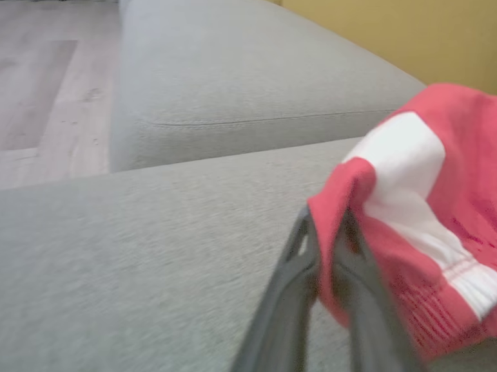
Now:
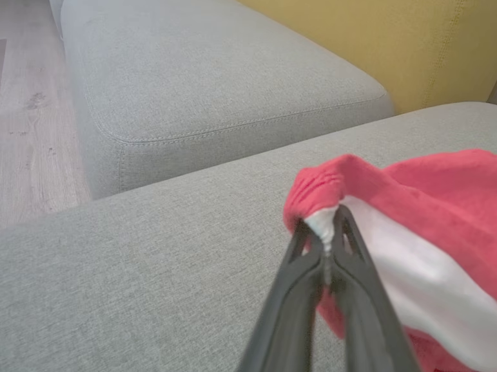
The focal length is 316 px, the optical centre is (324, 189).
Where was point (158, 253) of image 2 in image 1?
[130, 242]
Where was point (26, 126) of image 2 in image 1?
[78, 117]
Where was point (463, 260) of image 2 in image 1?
moved
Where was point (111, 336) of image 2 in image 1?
[23, 349]
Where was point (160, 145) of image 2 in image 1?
[183, 130]
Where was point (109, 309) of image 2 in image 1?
[37, 307]
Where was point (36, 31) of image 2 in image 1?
[106, 35]
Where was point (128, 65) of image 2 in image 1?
[169, 52]
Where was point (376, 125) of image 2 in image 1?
hidden
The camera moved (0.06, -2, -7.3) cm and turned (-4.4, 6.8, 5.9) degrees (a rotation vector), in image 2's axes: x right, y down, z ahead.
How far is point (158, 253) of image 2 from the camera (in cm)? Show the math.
Match in image 1: (130, 242)
Lens distortion: small
With the camera's turn undone = (130, 242) rotated by (4.4, -6.8, -5.9) degrees = (83, 244)
Parallax in x = 83 - 158 = -75 px
Pixels from centre = 83 - 324 = -241 px
Depth = (focal length · move right - pixels from centre · move ahead) / parallax = (316 · 0.06 - (-241) · (-7.3)) / (-75) = (18.96 - 1759.3) / (-75) = -1740.34 / (-75) = 23.2 cm
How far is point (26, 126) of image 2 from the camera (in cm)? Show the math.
Match in image 1: (78, 117)
Lens distortion: too large to triangulate
Estimated depth ≈ 96.6 cm
